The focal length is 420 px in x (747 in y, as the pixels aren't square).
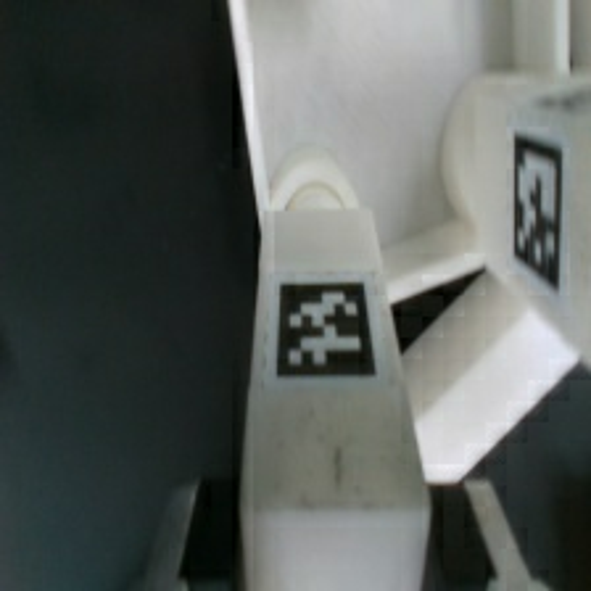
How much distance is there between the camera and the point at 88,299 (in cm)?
16.2

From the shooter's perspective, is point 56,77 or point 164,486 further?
point 164,486

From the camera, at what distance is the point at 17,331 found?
0.16 meters

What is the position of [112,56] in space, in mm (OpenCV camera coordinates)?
(-66, -47, 148)

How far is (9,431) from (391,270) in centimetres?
15.7

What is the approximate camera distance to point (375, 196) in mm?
160

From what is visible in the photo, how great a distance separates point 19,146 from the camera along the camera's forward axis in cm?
15.2

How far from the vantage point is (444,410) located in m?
0.15

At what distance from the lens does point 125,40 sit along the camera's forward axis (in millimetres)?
148

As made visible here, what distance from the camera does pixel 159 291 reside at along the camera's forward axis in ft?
0.53

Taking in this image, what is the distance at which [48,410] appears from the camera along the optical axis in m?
0.17

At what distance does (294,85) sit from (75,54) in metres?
0.08

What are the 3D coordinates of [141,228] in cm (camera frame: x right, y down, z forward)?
(-6.0, -1.3, 15.8)

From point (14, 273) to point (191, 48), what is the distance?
8.4 centimetres

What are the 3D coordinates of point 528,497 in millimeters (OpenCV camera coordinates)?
(103, 52, 188)

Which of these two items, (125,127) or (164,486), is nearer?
(125,127)

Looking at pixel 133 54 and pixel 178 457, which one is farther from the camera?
pixel 178 457

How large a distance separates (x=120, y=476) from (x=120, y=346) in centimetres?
3.2

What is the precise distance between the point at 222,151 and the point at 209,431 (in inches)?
2.56

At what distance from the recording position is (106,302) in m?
0.16

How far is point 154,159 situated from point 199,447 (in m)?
0.07
